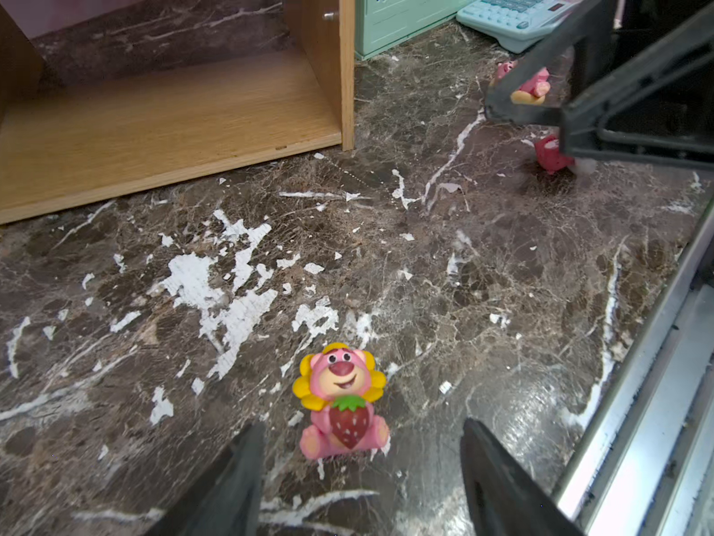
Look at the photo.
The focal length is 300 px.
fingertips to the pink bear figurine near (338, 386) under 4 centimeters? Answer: Nope
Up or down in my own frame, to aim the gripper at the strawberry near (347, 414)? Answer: To aim directly at the strawberry near (347, 414), the end effector must shift, in its own frame, down.
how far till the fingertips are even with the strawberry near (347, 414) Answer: Looks like 0.046 meters.
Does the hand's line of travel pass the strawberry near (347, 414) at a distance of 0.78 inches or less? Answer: Nope
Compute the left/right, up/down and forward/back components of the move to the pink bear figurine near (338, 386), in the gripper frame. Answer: You'd move 0.014 meters left, 0.046 meters down and 0.061 meters forward.
